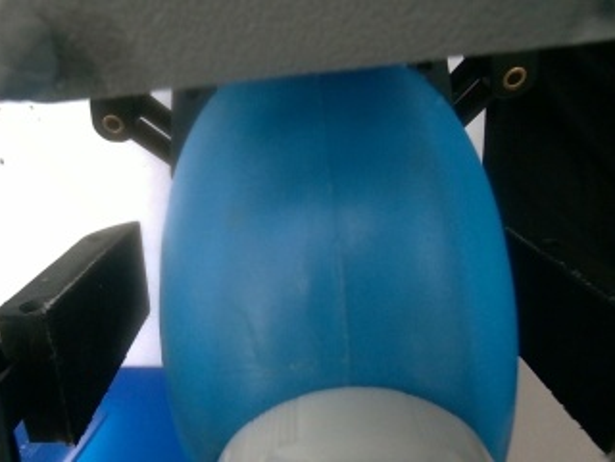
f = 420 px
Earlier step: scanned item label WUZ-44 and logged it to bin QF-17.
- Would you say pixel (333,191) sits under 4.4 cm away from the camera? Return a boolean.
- false
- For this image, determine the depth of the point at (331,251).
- 6.3 cm
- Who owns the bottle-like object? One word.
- Unknown
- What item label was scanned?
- The scanned item label was WUZ-44.
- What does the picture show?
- A close-up of a smooth blue, bottle-like plastic object with a whitish cap-like end, between the black jaws of a gripper.
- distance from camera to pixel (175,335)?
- 7.0 cm
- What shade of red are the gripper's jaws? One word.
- Black
